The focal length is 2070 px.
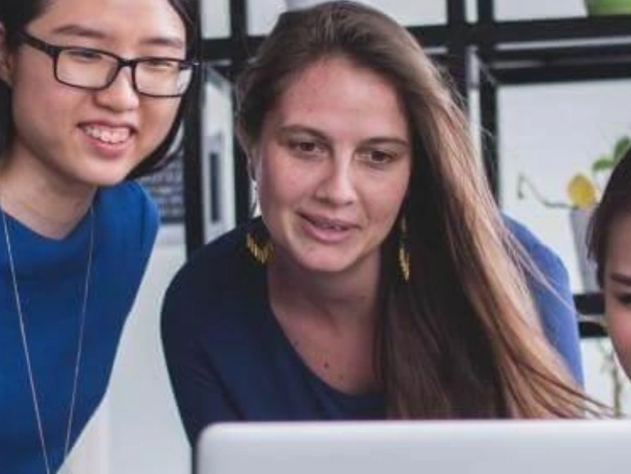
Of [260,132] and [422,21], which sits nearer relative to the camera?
[260,132]

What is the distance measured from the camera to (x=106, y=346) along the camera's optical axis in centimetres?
238

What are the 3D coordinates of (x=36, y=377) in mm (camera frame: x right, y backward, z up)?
(-303, -2241, -152)

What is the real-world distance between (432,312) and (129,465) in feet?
5.93

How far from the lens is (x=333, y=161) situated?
2181 mm

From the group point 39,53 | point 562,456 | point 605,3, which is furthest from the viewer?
point 605,3

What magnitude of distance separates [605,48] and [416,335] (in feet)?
5.50

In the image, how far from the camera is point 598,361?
3.91 meters

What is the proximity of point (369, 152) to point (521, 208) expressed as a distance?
180 cm

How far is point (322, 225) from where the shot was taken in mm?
2184

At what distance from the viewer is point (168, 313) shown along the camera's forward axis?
238 cm

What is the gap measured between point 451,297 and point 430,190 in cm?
13

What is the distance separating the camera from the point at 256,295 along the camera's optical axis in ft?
7.68

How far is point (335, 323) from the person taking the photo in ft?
7.62

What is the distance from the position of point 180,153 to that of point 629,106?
91cm

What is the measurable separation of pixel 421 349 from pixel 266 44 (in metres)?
0.38

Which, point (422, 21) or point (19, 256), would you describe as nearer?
point (19, 256)

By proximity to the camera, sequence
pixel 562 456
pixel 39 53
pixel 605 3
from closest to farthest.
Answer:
pixel 562 456 → pixel 39 53 → pixel 605 3

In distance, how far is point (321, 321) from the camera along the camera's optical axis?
2323 mm

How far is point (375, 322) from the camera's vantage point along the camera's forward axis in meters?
2.31

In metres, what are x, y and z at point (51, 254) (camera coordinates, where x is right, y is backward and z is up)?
(-0.29, -2.25, -0.02)

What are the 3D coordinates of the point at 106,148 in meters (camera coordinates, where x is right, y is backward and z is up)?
(-0.22, -2.16, 0.09)

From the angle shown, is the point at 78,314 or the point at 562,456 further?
the point at 78,314
